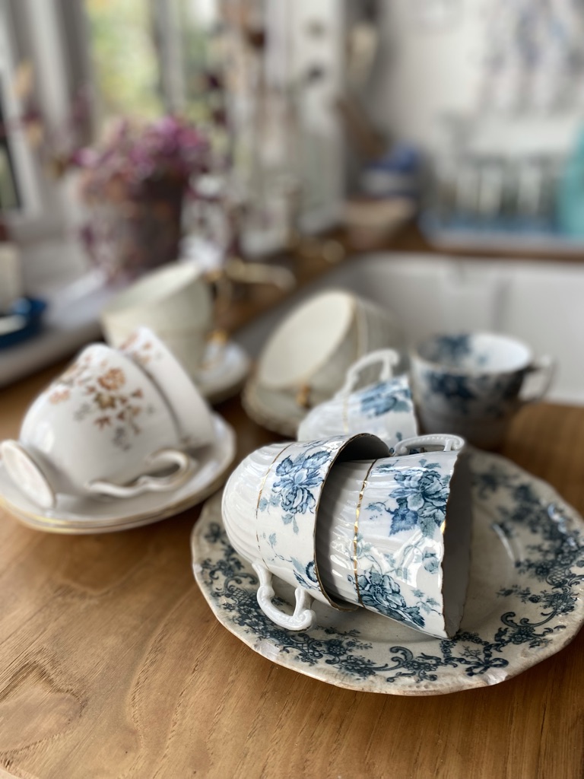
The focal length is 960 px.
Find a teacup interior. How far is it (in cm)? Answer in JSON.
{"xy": [476, 352], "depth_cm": 59.7}
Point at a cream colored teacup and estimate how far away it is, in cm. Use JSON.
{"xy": [323, 344], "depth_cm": 61.4}
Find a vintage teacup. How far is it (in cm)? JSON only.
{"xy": [400, 533], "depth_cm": 40.8}
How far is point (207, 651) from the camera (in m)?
0.44
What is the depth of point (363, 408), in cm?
48.0
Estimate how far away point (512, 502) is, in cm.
50.2
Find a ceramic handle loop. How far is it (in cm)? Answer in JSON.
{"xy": [149, 479], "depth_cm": 49.8}
